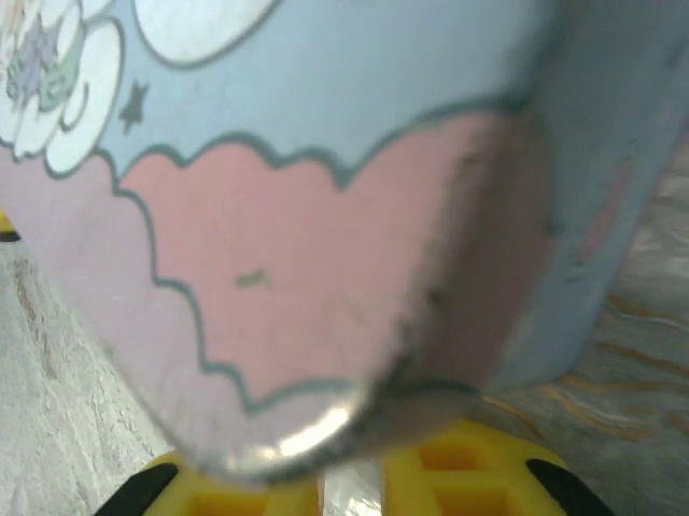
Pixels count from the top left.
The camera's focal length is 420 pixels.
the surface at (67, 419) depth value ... 20cm
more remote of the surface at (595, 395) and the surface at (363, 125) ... the surface at (595, 395)
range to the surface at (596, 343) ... 8cm
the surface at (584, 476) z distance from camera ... 7cm
